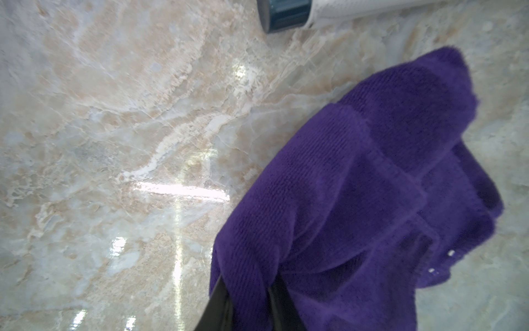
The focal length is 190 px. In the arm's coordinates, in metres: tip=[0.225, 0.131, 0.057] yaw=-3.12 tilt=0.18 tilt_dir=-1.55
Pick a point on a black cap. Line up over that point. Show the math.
Black cap: at (281, 14)
Spot straight below the gripper: (256, 271)
Gap right in the picture ~ 0.010 m
Gap up in the picture ~ 0.113 m
Picture right, in the arm's axes = (cos(yaw), sin(yaw)) = (cos(-3.12), sin(-3.12)) = (-1.000, -0.022)
Picture up, in the arm's axes = (-sin(yaw), cos(yaw)) = (0.022, -1.000)
Move = gap right * picture right + gap up * picture up = 0.010 * (-1.000, -0.022) + 0.113 * (0.022, -1.000) = (-0.008, -0.113) m
Target = tip + move = (0.225, 0.131) + (-0.008, -0.113) = (0.217, 0.018) m
Distance to move = sqrt((-0.008)**2 + (-0.113)**2) = 0.113 m
Lined up already (within 0.02 m)? 0.113 >= 0.02, so no
